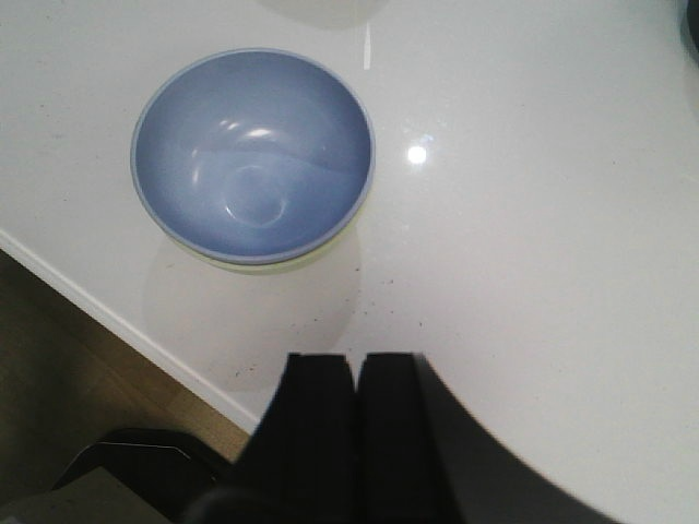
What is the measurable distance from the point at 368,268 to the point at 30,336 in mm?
981

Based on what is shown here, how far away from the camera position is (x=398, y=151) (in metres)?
0.38

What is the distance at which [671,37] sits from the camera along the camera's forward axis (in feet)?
1.38

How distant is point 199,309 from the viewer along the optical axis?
13.45 inches

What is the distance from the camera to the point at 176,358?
0.33 m

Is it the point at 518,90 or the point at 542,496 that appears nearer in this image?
the point at 542,496

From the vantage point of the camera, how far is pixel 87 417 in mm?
1014

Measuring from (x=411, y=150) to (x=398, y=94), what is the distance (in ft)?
0.16

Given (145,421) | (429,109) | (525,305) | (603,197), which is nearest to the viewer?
(525,305)

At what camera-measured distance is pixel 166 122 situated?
0.32 metres

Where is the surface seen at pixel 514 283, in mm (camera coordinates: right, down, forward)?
(108, 22, 345)

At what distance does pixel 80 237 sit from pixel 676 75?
443 mm

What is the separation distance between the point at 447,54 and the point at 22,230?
0.33 metres

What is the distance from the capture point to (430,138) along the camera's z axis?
388 millimetres

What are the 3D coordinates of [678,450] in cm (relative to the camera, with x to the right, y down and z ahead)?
(18.8, 11.4, 30.6)

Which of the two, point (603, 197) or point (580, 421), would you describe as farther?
point (603, 197)

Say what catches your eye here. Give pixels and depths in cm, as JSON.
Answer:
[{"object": "blue bowl", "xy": [253, 153], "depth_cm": 36.0}, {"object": "green bowl", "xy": [284, 258], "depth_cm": 28.1}]

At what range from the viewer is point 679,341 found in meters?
0.33
